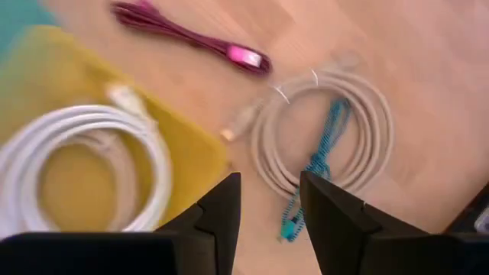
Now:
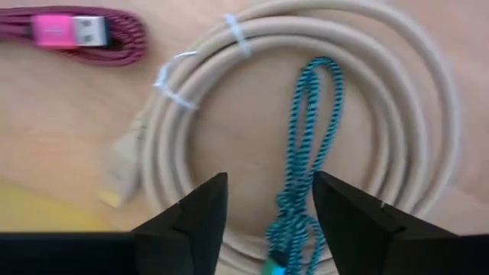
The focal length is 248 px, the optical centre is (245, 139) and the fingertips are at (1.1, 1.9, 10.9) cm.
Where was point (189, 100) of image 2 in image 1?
[289, 100]
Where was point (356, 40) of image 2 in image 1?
[361, 96]
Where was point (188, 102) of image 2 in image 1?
[288, 101]
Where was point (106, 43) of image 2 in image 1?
[258, 66]
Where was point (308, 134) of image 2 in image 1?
[331, 131]
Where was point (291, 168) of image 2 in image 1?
[321, 143]
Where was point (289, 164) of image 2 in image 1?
[321, 140]
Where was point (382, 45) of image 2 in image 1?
[370, 101]
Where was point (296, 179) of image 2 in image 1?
[323, 146]
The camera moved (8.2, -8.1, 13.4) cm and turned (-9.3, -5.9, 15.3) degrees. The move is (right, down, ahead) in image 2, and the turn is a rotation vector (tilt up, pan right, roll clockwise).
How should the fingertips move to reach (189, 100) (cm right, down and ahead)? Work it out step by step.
In image 1: (289, 100)
Lens distortion: small
Corrected for the turn = (289, 100) rotated by (9.3, 5.9, -15.3) degrees = (300, 42)
Disparity in x = 300 - 189 = 111 px
Pixels from centre = 300 - 245 = 55 px
Depth = (focal length * move right - pixels from centre * move ahead) / disparity = (248 * 8.2 - 55 * 13.4) / 111 = (2033.6 - 737) / 111 = 1296.6 / 111 = 11.7 cm
Right of the camera = (x - centre x) * depth / focal length = (189 - 245) * 11.7 / 248 = -2.6 cm
Down from the camera = (y - centre y) * depth / focal length = (100 - 139) * 11.7 / 248 = -1.8 cm
From the fingertips = (right, down, depth) - fingertips = (-2.6, -1.8, 11.7) - (1.1, 1.9, 10.9) = (-3.7, -3.7, 0.8) cm
Would closing now pinch that exact spot? no
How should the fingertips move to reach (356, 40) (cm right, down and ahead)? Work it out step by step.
In image 1: (361, 96)
Lens distortion: small, but the shift is too small to rely on once the turn is undone
Estimated depth ≈ 12.1 cm
Right of the camera = (x - centre x) * depth / focal length = (356 - 245) * 12.1 / 248 = 5.4 cm
Down from the camera = (y - centre y) * depth / focal length = (40 - 139) * 12.1 / 248 = -4.8 cm
From the fingertips = (right, down, depth) - fingertips = (5.4, -4.8, 12.1) - (1.1, 1.9, 10.9) = (4.3, -6.7, 1.2) cm
Would closing now pinch that exact spot? no
